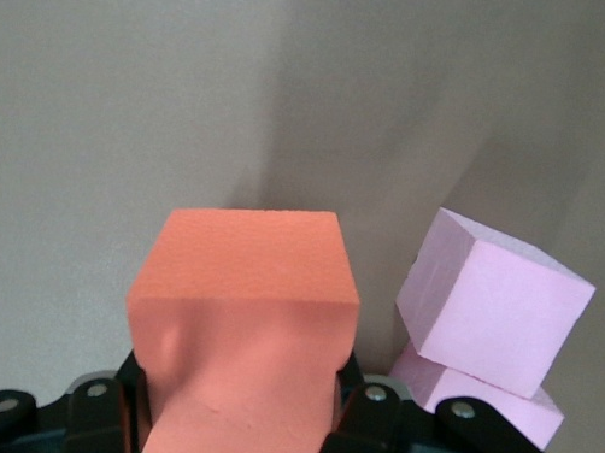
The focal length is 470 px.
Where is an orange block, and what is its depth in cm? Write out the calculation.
Position in the image: (244, 296)
Endpoints: (133, 340), (353, 340)
Size in pixels = 353 − 133 = 220 px
Actual size ≈ 5.8 cm
Depth = focal length × actual size ÷ size in pixels = 470 × 5.8 ÷ 220 = 12.4 cm
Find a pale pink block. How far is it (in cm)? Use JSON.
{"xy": [432, 382], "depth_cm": 22.5}
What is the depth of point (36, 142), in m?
0.249
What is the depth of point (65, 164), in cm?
25.1
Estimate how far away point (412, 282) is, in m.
0.257
